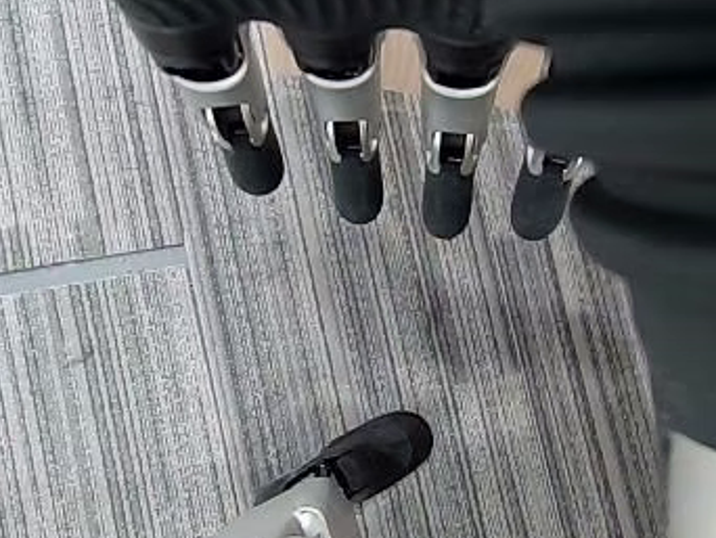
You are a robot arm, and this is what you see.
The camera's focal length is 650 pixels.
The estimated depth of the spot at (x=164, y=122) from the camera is 0.677m.
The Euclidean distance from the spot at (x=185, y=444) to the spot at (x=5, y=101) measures 0.369m.
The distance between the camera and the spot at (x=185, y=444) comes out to 0.603m.
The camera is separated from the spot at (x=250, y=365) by 0.622m.
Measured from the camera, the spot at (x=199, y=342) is 0.626m away.
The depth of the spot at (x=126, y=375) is 0.617m.
